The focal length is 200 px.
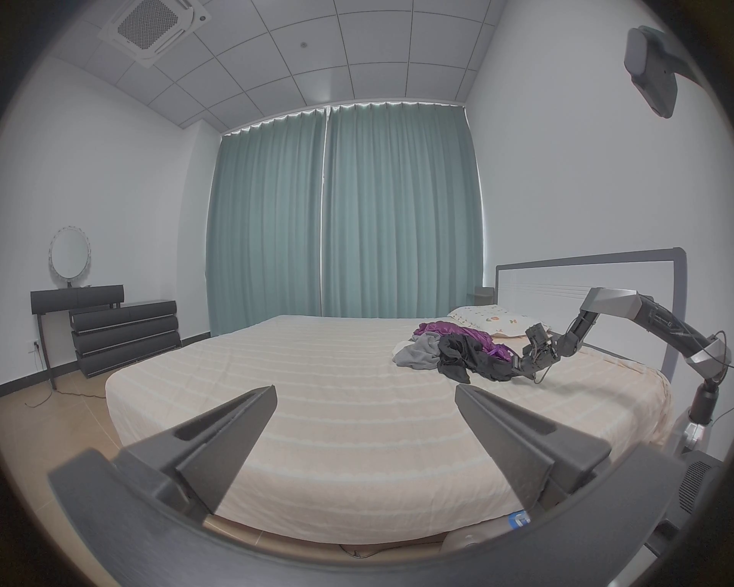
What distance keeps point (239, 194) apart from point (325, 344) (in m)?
2.309

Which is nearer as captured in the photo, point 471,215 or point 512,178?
point 512,178

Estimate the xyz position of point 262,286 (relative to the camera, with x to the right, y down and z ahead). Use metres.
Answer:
(-1.188, -0.081, 2.105)

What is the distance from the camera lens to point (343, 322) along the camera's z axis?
1.506 m

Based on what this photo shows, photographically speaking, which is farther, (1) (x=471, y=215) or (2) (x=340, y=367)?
(1) (x=471, y=215)

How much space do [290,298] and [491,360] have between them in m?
1.944

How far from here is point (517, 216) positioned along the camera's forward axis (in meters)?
1.231

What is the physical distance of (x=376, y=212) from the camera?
1.923 m

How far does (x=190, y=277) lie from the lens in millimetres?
1914

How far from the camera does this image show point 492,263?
1683 mm

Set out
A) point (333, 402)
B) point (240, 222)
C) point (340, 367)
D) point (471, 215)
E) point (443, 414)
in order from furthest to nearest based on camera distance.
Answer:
point (240, 222), point (471, 215), point (340, 367), point (333, 402), point (443, 414)

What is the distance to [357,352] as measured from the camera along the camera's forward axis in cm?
85.7

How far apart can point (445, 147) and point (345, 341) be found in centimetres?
226.3

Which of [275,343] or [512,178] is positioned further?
[512,178]

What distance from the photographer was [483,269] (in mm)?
1864

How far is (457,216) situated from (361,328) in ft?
5.027

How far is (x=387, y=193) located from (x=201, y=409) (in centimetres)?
212.1

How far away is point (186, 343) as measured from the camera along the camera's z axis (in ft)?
6.027

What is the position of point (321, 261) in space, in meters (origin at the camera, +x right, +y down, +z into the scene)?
(-0.463, -0.334, 2.005)

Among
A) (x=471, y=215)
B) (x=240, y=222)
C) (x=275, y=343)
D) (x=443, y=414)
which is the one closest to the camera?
(x=443, y=414)

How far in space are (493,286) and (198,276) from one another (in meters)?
3.335

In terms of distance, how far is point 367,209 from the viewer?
1.929 metres

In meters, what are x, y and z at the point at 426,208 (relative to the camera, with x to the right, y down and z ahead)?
(0.606, -0.867, 1.878)
